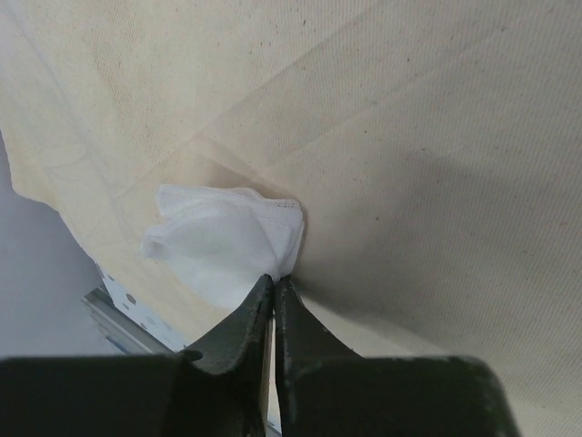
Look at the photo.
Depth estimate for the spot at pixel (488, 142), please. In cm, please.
Depth: 7.6 cm.
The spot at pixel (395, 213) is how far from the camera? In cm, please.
I'd say 9.9 cm.
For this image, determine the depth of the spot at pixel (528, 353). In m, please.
Around 0.100 m.
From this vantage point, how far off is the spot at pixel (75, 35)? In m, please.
Estimated at 0.135 m.
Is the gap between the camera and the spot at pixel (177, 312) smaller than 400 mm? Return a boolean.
True
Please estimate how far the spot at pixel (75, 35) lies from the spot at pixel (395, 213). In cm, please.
I'd say 13.7 cm.
